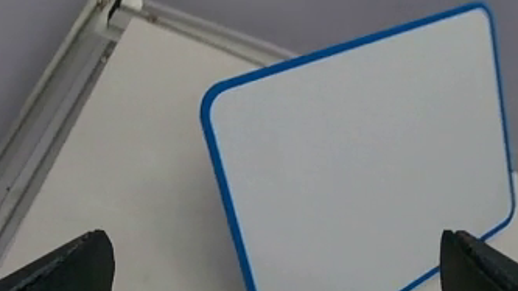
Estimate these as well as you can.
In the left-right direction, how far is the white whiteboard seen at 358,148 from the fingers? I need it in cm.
right by 4.7 centimeters
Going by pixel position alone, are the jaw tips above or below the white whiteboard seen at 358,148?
below
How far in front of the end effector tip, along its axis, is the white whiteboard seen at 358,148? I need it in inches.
roughly 9.0 inches
